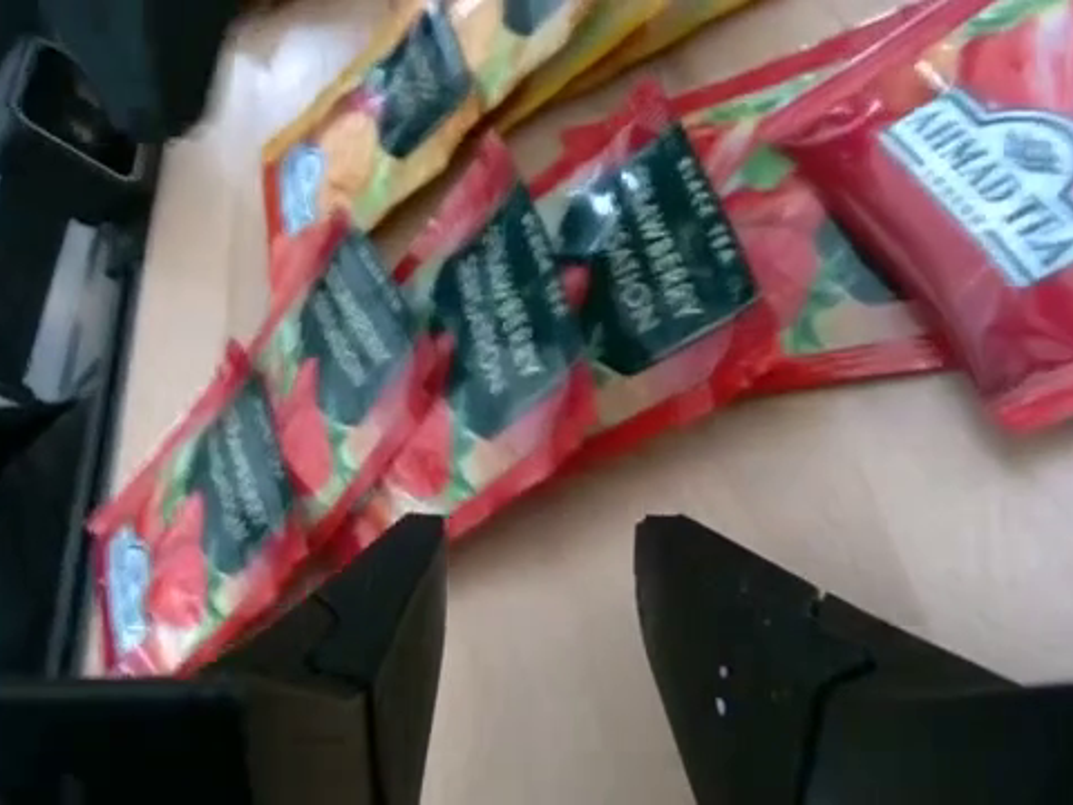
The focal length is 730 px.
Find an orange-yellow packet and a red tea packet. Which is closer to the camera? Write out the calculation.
Orange-yellow packet: pixel (365, 146), depth ≈ 20.5 cm
Red tea packet: pixel (678, 320), depth ≈ 12.1 cm
Compare the depths: 12.1 < 20.5
Closer to the camera: red tea packet
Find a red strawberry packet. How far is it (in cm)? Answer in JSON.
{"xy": [986, 141], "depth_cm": 10.5}
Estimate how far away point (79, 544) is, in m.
0.212
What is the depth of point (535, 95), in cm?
16.9
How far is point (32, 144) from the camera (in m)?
0.237
